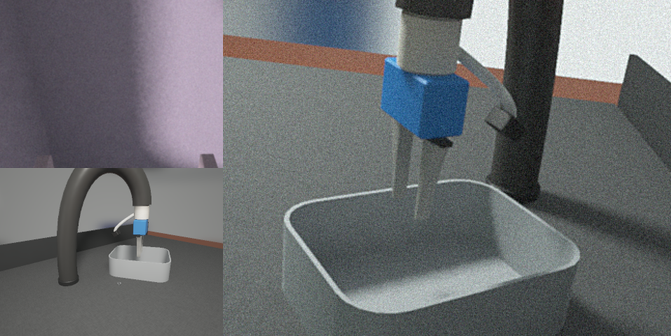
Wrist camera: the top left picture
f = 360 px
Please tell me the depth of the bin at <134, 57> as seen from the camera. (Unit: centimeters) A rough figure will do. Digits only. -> 21
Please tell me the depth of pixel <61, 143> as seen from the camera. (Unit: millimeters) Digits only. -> 263
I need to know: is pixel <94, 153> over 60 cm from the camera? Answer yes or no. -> No
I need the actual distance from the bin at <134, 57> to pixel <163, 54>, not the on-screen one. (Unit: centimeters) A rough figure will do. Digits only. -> 2
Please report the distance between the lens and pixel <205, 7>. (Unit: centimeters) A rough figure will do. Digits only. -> 19
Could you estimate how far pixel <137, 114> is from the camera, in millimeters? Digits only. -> 241
